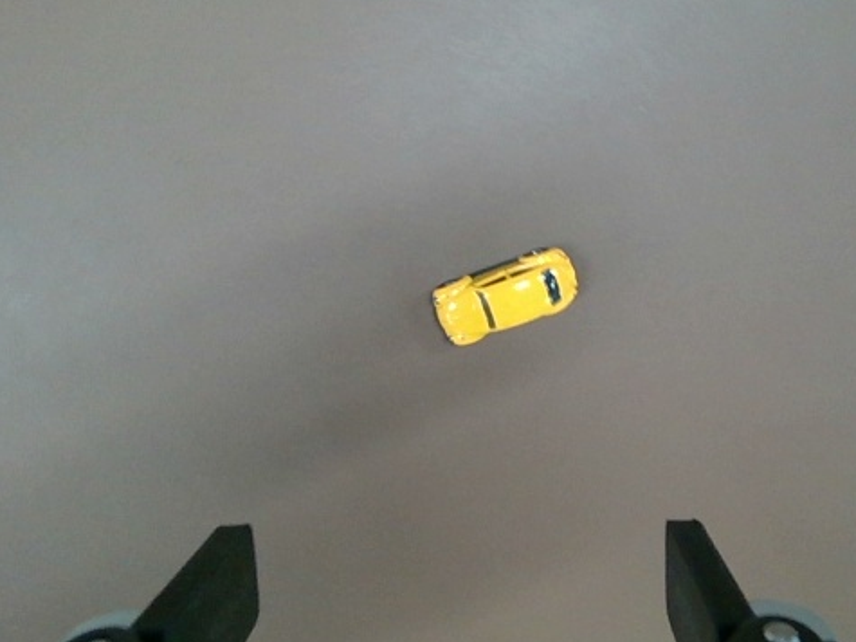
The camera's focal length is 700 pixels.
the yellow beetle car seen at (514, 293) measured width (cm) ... 4.7
